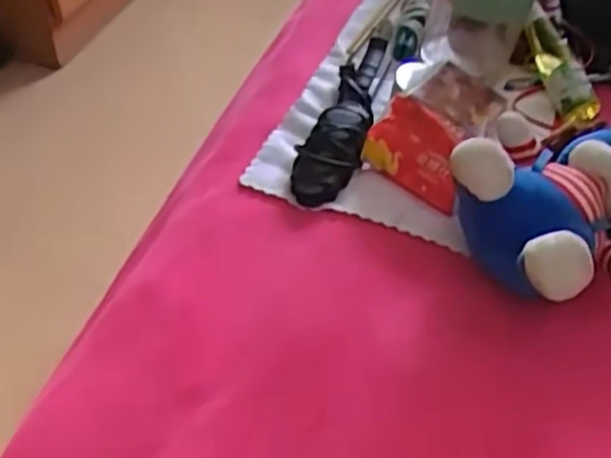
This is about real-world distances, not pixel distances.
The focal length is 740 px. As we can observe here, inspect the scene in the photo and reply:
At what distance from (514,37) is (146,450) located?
60.5 centimetres

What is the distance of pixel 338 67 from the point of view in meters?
0.867

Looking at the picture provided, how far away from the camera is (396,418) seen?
2.002 ft

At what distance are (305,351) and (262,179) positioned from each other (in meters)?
0.217

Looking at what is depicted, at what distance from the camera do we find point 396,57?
883 mm

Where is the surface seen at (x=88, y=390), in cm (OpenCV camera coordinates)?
(-18.8, 14.0, 63.9)

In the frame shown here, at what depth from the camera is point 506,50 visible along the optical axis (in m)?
0.876

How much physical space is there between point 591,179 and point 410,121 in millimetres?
173

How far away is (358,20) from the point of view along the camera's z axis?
3.106ft

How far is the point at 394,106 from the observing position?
2.411 feet

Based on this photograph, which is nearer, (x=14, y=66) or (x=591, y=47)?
(x=591, y=47)

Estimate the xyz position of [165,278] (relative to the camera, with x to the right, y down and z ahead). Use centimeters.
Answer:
(-12.9, 4.5, 68.4)

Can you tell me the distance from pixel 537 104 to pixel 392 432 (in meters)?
0.435

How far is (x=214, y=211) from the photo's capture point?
747 millimetres

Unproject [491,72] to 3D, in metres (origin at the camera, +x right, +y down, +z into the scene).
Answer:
(0.224, -0.188, 0.894)

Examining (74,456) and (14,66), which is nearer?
(74,456)

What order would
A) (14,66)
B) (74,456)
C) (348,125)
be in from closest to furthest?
(74,456), (348,125), (14,66)

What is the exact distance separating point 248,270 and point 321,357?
113mm

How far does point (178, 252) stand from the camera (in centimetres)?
70.8

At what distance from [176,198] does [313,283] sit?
0.666 feet

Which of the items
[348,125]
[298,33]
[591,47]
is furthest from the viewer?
[298,33]

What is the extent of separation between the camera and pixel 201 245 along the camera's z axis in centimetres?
71.6

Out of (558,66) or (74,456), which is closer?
(74,456)
